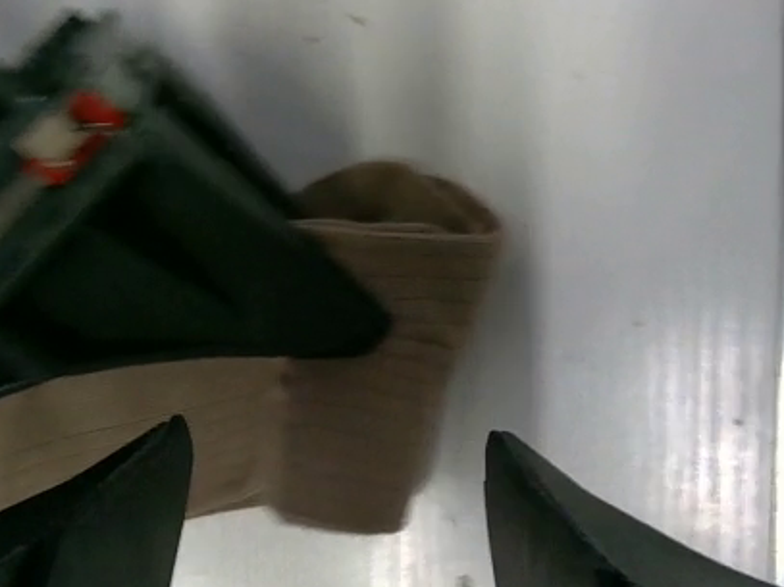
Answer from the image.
Operator: Give the horizontal offset in the image from the fingertips to the tan-brown ribbed fabric sock near column 324, row 441. Use centimetres. Count right as positive.
Robot: -0.5
Operator: Please estimate how far the tan-brown ribbed fabric sock near column 324, row 441 lies ahead of the gripper tips along its pointing axis. Use centimetres.
Robot: 2.1
